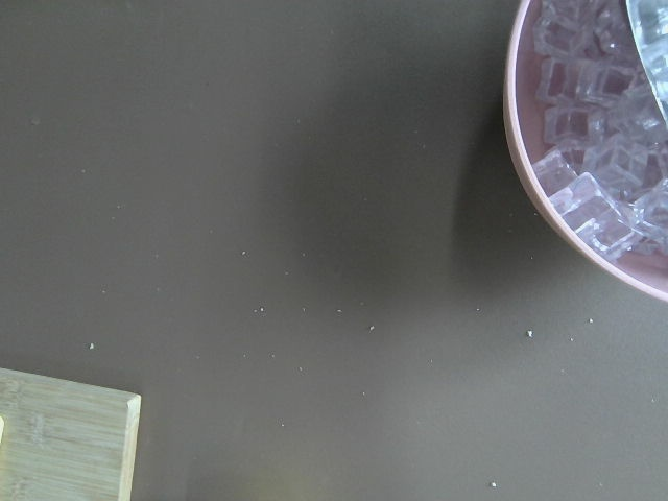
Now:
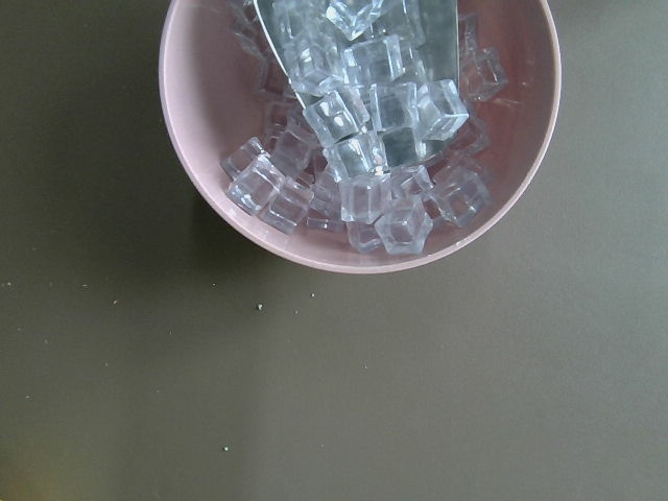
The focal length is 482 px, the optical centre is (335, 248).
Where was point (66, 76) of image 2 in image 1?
[313, 89]
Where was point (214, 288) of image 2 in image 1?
[478, 313]
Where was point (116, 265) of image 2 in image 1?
[371, 289]
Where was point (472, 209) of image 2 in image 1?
out of view
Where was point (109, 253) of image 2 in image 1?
[363, 276]
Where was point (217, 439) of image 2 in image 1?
[484, 474]
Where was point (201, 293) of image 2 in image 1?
[464, 319]
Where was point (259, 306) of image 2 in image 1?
[529, 332]
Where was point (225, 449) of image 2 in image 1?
[493, 485]
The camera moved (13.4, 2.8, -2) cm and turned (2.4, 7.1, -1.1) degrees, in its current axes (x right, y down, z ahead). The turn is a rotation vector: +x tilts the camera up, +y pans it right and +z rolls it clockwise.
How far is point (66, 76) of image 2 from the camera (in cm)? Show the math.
Same point in image 1: (313, 89)
Lens distortion: small
With the camera's turn undone = (313, 89) rotated by (-2.4, -7.1, 1.1) degrees = (256, 108)
Shift in x = 256 - 66 = 190 px
Pixels from centre = 256 - 335 = -79 px
Depth = (focal length * move right - pixels from centre * move ahead) / shift = (482 * 13.4 - (-79) * (-2)) / 190 = (6458.8 - 158) / 190 = 6300.8 / 190 = 33.2 cm
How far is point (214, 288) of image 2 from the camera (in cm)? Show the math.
Same point in image 1: (478, 313)
Lens distortion: small
With the camera's turn undone = (478, 313) rotated by (-2.4, -7.1, 1.1) degrees = (414, 334)
Shift in x = 414 - 214 = 200 px
Pixels from centre = 414 - 335 = 79 px
Depth = (focal length * move right - pixels from centre * move ahead) / shift = (482 * 13.4 - 79 * (-2)) / 200 = (6458.8 - (-158)) / 200 = 6616.8 / 200 = 33.1 cm
